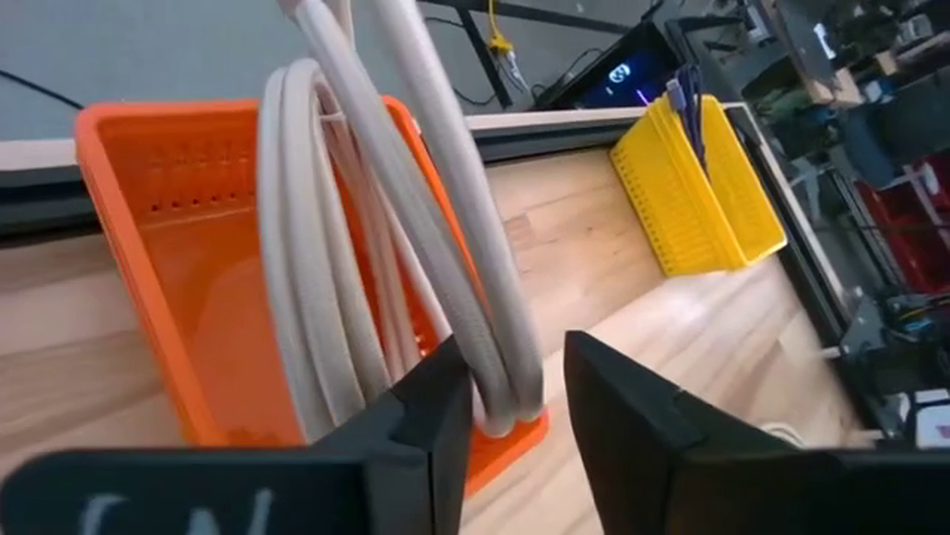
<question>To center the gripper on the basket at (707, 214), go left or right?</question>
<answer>Looks like right.</answer>
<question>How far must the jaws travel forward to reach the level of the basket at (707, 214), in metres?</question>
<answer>It's 0.272 m.</answer>
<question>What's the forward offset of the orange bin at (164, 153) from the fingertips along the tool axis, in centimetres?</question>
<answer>About 6.2 cm.</answer>
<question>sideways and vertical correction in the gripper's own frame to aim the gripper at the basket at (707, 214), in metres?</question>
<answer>To center the basket at (707, 214) on the tool axis, the gripper moves 0.168 m to the right and 0.031 m down.</answer>
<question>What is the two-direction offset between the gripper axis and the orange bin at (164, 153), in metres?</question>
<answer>Go 0.113 m to the left and 0.039 m up.</answer>
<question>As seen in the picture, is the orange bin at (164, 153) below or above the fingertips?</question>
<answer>The orange bin at (164, 153) appears above the fingertips in the picture.</answer>
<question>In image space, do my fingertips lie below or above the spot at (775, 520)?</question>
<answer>In the picture, the fingertips are above the spot at (775, 520).</answer>
